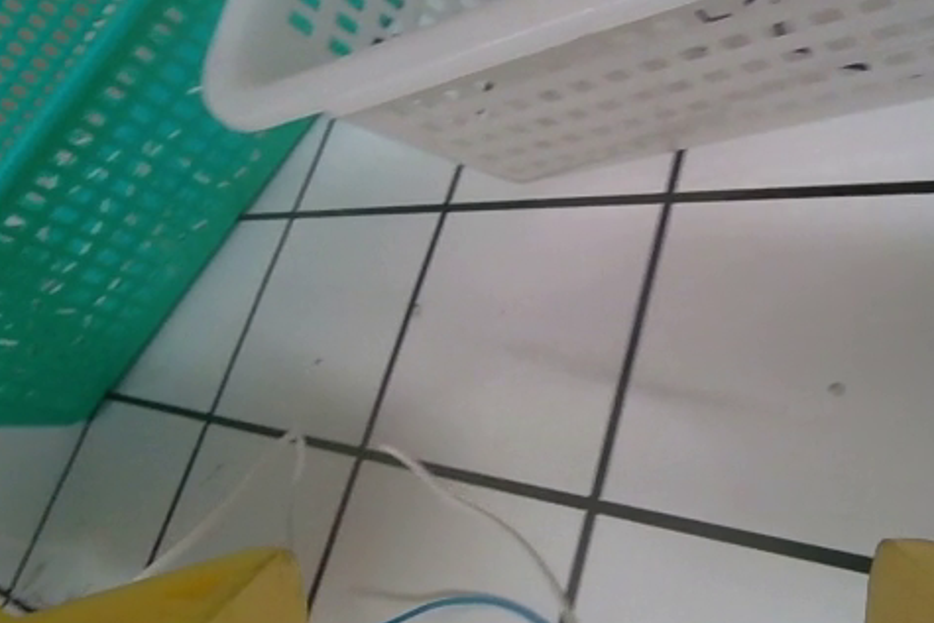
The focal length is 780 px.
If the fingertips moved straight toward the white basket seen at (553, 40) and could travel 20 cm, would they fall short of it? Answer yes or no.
No
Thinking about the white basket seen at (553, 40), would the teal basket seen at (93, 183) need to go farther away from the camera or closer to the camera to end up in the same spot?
closer
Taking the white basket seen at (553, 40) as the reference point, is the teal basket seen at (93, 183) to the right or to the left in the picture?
left
